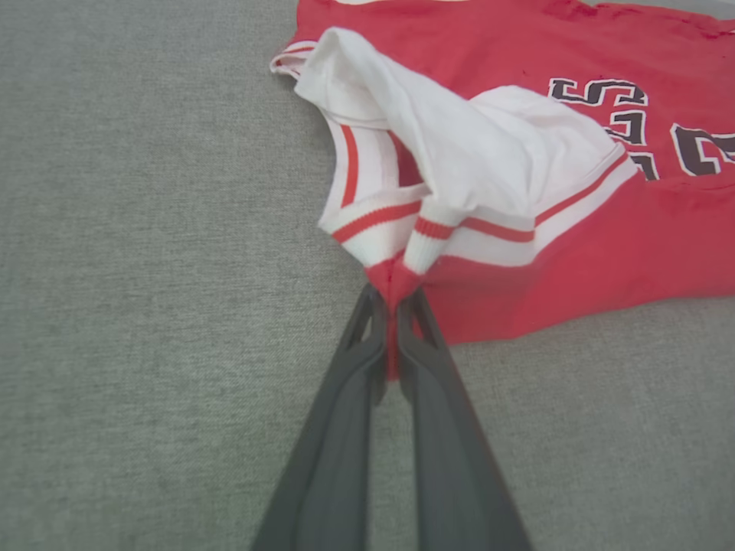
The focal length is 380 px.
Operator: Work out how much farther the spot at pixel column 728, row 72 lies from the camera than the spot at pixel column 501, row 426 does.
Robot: 4 in.
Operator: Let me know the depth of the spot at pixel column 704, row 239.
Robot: 7 in.
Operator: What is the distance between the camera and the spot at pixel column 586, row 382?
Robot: 6 in.
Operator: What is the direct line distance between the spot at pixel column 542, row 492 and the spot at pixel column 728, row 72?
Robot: 13 in.
